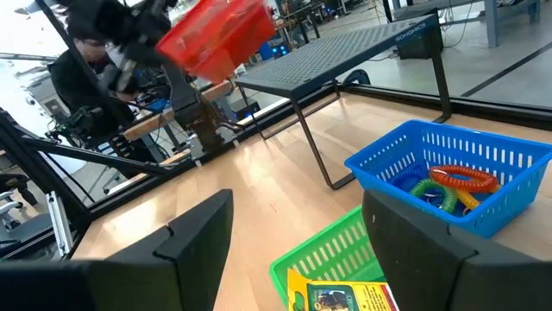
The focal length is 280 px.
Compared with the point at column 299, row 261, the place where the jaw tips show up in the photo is higher.
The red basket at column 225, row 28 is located 30.5cm from the end effector's fingertips.
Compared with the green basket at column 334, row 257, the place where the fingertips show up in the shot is higher.
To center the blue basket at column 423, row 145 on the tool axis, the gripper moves 17.4cm to the right and 5.7cm down.
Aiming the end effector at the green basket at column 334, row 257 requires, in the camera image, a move down.
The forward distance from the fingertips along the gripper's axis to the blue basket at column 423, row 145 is 23.5cm.
